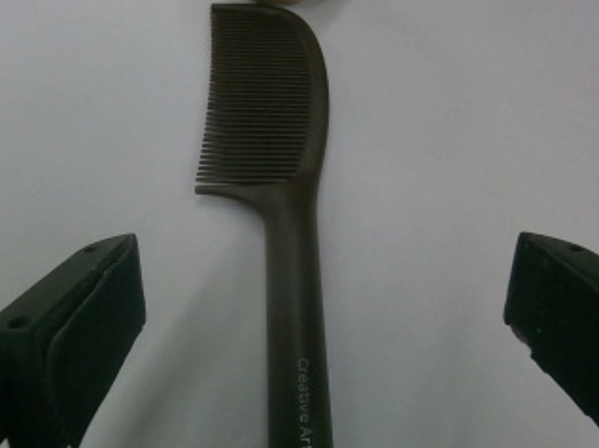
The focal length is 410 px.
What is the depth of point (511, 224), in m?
0.178
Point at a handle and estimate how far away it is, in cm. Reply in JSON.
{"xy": [299, 416], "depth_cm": 11.9}
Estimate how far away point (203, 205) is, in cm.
16.0
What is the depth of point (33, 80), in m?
0.170
